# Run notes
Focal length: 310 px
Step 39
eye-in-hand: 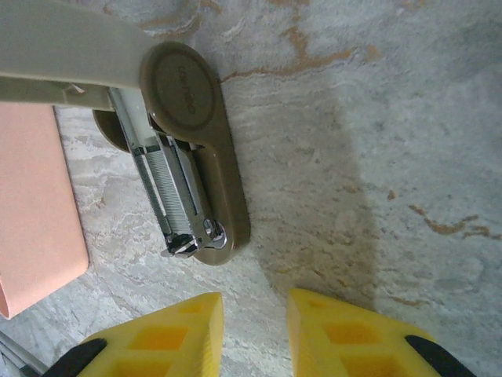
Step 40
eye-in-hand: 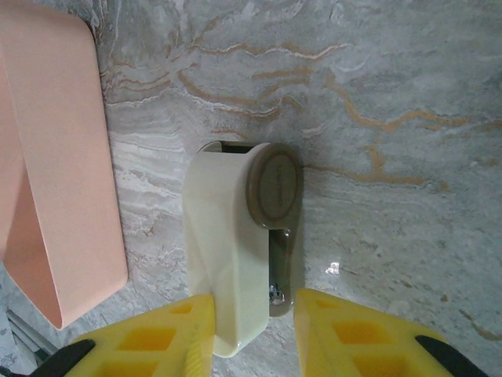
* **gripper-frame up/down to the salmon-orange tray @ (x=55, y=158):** 0.02 m up.
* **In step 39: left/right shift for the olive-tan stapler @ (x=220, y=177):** 0.01 m left.
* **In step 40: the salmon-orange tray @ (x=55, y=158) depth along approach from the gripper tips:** 0.07 m.
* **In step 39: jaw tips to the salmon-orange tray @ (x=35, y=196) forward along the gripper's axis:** 0.07 m.
